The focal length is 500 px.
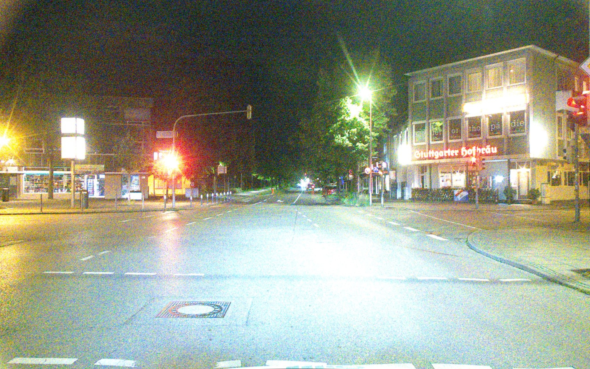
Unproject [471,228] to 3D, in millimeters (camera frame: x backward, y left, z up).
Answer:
(-17835, -6179, -1627)

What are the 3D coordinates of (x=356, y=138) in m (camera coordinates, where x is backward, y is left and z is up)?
(-39.88, -4.57, 3.28)

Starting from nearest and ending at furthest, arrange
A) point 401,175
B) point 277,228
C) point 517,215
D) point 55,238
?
point 55,238, point 277,228, point 517,215, point 401,175

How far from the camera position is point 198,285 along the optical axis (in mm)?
7447

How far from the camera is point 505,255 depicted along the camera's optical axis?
10437 mm

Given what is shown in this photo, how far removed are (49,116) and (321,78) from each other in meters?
22.4

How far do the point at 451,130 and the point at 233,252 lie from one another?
30704mm

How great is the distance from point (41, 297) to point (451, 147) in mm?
35173

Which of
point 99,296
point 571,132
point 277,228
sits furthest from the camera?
point 571,132

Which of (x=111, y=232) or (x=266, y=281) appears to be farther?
(x=111, y=232)

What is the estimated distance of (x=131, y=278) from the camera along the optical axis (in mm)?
8010

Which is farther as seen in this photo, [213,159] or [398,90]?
[213,159]

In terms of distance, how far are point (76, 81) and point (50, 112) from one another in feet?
32.4

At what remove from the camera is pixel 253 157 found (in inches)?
2782

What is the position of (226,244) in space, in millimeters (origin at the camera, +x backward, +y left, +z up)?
(-12623, 1873, -1527)

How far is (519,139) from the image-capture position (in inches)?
1340

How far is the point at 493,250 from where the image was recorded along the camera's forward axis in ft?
37.2

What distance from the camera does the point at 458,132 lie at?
124 ft

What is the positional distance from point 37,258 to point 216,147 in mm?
52148

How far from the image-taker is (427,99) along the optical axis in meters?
39.6

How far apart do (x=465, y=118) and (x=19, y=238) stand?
1221 inches

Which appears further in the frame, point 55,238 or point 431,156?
point 431,156

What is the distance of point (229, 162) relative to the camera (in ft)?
196
